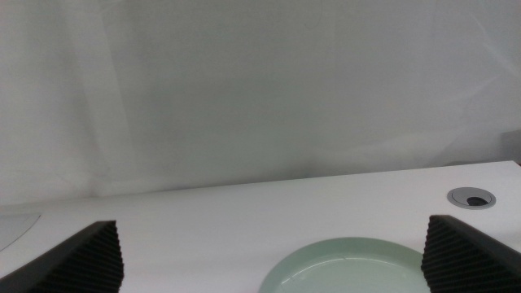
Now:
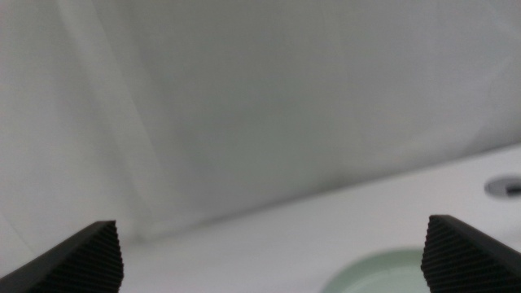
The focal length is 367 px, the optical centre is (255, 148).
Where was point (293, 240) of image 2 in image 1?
[253, 219]
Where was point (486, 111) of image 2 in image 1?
[461, 124]
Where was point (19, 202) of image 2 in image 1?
out of view
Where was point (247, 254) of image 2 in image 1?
[205, 226]
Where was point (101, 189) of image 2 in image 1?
[61, 137]
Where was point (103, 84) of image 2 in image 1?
[81, 24]
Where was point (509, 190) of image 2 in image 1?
[470, 202]
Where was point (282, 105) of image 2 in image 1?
[265, 82]
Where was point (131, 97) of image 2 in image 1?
[109, 44]
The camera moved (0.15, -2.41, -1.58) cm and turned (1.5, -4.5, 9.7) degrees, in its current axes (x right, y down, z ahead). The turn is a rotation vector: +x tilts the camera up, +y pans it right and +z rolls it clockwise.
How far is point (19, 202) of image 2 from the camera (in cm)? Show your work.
Match in image 1: out of view, so can't triangulate
Estimated depth ~ 67.7 cm
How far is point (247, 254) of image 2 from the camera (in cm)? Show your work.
Match in image 1: (205, 226)
Lens distortion: small
Corrected for the turn = (205, 226) rotated by (-1.5, 4.5, -9.7) degrees = (248, 240)
Shift in y = 240 - 254 = -14 px
Pixels from centre = 240 - 148 = 92 px
Depth = (focal length * move down - pixels from centre * move ahead) / shift = (367 * (-2.41) - 92 * (-1.58)) / (-14) = (-884.47 - (-145.36)) / (-14) = -739.11 / (-14) = 52.8 cm
